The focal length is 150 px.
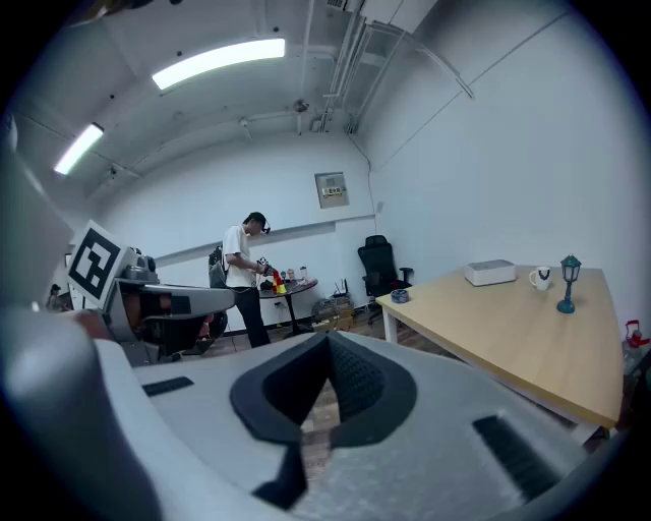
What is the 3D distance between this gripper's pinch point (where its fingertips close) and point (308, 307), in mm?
2355

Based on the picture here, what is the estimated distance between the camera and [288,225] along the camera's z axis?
85.41 inches

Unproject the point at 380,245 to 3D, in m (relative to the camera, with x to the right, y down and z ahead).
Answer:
(0.825, -0.146, 2.236)

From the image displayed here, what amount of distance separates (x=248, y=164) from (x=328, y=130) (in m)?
1.494

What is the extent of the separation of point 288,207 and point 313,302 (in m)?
1.516

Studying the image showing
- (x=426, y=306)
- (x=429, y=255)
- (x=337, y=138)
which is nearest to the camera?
(x=426, y=306)

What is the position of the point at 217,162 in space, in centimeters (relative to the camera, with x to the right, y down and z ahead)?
(-179.3, -152.6, 195.5)

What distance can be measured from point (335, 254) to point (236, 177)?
6.529 ft

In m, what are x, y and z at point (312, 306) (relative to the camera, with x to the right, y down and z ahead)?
(-0.216, 0.809, 2.316)

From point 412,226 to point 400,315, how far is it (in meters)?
1.473

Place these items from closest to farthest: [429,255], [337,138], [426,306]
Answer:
[426,306] < [429,255] < [337,138]

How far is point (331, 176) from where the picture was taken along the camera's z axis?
7.592ft

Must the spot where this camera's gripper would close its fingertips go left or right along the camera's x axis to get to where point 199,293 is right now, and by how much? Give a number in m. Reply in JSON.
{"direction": "left", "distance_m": 0.125}

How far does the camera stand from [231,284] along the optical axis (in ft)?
3.735

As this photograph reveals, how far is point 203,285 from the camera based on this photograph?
198.8cm

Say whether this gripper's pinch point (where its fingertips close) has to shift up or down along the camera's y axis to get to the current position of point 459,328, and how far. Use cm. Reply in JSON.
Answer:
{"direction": "down", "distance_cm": 19.9}

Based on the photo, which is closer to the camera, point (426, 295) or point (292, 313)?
point (426, 295)

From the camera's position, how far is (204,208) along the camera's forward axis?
6.351ft

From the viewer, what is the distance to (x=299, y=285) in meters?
1.791

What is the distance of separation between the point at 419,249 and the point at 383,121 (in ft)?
5.998

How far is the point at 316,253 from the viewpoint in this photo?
2.342 m

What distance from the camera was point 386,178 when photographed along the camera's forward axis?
6.655ft

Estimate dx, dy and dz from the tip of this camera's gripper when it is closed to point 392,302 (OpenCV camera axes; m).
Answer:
(0.357, 0.200, 0.651)

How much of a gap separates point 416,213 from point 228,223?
2.552 meters

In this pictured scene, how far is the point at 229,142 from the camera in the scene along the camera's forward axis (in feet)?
6.499

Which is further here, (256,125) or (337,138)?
(337,138)

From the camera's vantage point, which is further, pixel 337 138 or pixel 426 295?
pixel 337 138
